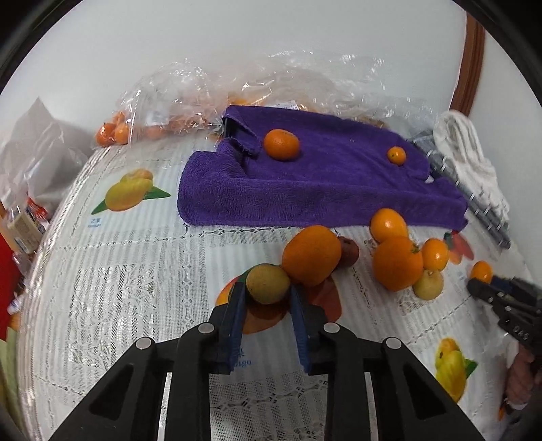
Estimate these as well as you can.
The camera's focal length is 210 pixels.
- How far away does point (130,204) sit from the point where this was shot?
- around 0.165 m
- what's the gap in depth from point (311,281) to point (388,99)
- around 0.171 m
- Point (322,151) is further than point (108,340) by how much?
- around 0.171 m
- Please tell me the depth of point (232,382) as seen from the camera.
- around 0.091 m
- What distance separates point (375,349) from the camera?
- around 0.064 m
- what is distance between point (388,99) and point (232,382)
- around 0.473 m
